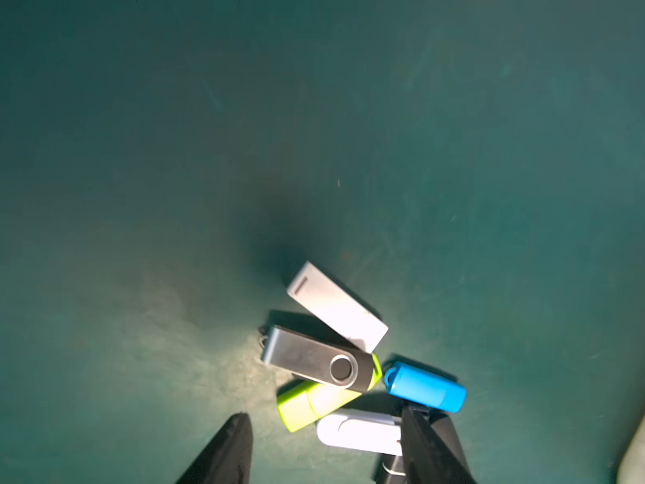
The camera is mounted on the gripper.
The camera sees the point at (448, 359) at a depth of 16.3 centimeters.
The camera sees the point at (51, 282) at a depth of 11.6 centimeters.
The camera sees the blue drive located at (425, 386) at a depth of 15.2 centimeters.
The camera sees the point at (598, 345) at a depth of 18.7 centimeters.
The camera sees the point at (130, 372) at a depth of 12.7 centimeters.
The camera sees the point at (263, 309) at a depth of 13.6 centimeters.
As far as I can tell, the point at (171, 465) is 13.8 centimeters from the camera.
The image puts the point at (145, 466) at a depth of 13.5 centimeters.
